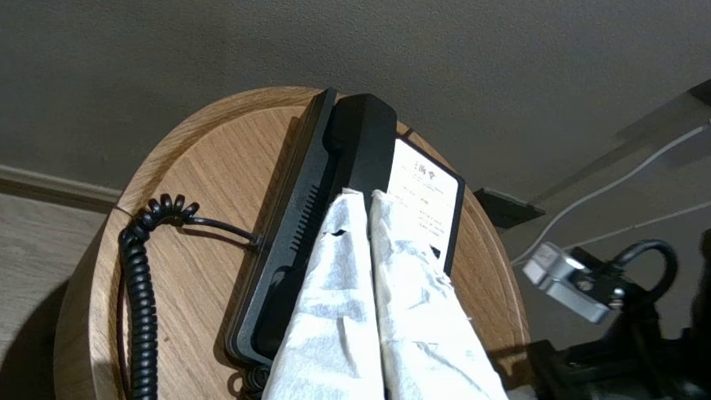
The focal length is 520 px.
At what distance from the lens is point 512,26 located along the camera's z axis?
0.54 metres

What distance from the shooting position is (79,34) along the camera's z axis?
502mm

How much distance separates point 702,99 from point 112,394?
0.71 m

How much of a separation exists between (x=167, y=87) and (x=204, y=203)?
283 mm

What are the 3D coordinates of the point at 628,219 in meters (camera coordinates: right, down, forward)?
(0.489, 0.037, 0.962)

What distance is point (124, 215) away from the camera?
1.040ft

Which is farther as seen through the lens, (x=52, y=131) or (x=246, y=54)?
(x=52, y=131)

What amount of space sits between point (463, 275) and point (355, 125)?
0.21 metres

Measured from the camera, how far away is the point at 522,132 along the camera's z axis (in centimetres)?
71.7

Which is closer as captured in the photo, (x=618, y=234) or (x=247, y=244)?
(x=247, y=244)

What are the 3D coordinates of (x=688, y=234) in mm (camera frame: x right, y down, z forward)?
(549, 58, 889)

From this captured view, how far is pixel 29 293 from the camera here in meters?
0.77

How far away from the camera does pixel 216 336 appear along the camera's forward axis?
32.6 centimetres

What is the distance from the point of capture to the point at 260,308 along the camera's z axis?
31.7cm

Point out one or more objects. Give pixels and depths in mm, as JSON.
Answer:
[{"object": "handset", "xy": [359, 140], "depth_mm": 358}]

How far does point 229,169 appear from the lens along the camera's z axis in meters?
0.38

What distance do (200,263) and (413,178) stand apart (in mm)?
181

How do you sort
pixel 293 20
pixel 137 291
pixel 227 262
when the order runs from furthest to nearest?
1. pixel 293 20
2. pixel 227 262
3. pixel 137 291
